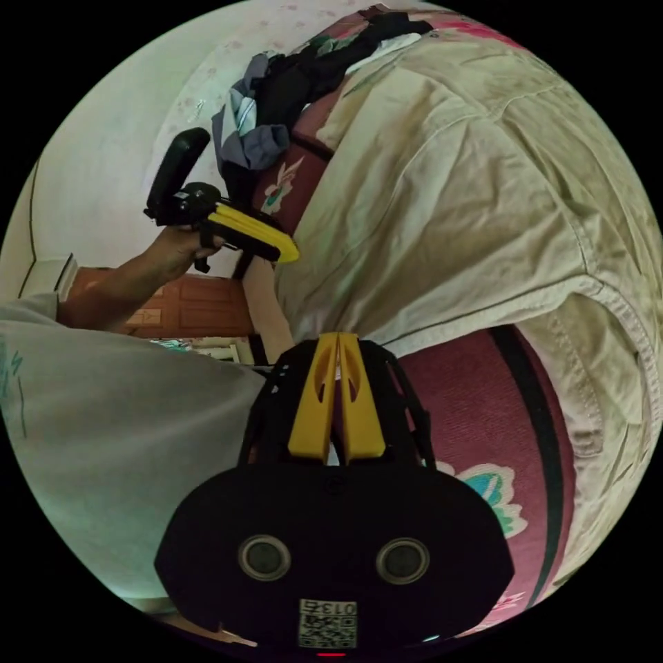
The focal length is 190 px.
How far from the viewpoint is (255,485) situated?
0.04 m

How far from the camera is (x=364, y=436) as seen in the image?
0.06 m

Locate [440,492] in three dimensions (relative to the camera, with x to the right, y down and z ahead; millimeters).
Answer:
(31, 44, 40)

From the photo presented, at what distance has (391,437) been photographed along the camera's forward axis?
6.3 centimetres

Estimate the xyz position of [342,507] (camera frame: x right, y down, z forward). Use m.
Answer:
(0.002, 0.044, 0.040)

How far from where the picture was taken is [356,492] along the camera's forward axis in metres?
0.04

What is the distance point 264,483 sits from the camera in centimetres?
4.4

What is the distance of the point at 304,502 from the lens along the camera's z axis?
0.134 ft

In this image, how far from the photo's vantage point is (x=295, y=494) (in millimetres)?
42

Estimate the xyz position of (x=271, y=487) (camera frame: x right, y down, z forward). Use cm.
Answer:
(-1.8, 4.2, 4.4)

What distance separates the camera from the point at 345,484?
45 mm

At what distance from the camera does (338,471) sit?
0.05 metres
